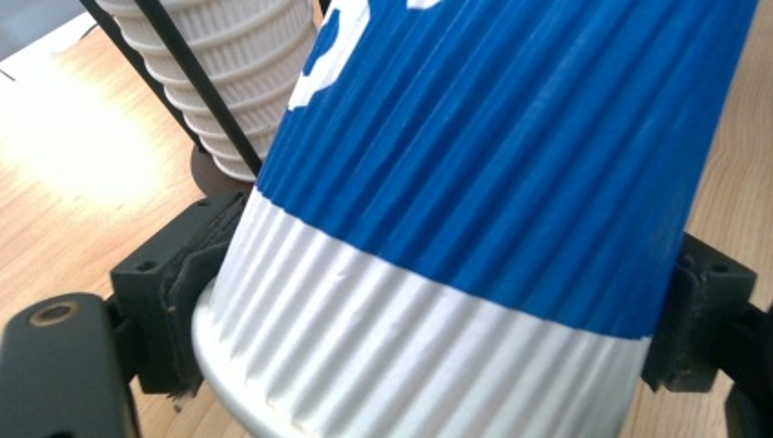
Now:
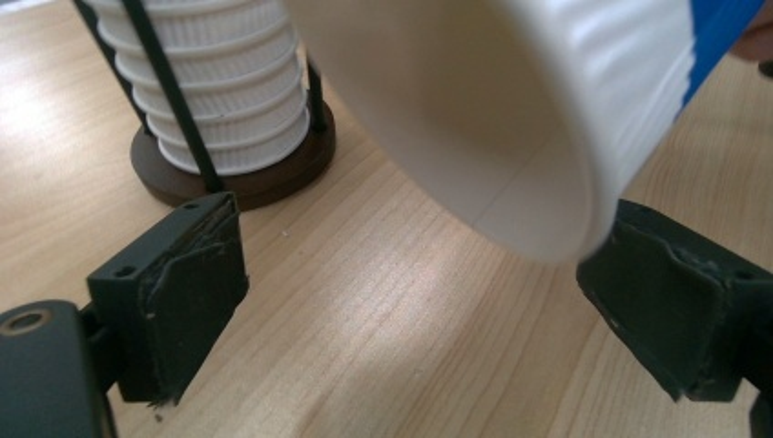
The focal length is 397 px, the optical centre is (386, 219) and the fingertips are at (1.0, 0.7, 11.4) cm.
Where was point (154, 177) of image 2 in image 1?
[216, 191]
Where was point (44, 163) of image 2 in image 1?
[123, 193]
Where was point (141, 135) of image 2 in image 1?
[197, 154]
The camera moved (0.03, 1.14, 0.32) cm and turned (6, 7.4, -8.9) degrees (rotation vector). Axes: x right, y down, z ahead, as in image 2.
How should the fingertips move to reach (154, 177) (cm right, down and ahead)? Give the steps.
Match in image 1: (216, 191)
Lens distortion: small
Without the rotation = (216, 191) rotated by (-6, -7.4, 8.9) degrees = (156, 200)
Shift in y = 200 - 177 = 23 px
Pixels from centre = 200 - 219 = -19 px
Depth = (focal length * move down - pixels from centre * move ahead) / shift = (397 * 1.14 - (-19) * 0.32) / 23 = (452.58 - (-6.08)) / 23 = 458.66 / 23 = 19.9 cm
Right of the camera = (x - centre x) * depth / focal length = (154 - 386) * 19.9 / 397 = -11.6 cm
Down from the camera = (y - centre y) * depth / focal length = (177 - 219) * 19.9 / 397 = -2.1 cm
From the fingertips = (right, down, depth) - fingertips = (-11.6, -2.1, 19.9) - (1.0, 0.7, 11.4) = (-12.6, -2.8, 8.5) cm
Would the fingertips close on that exact spot? no
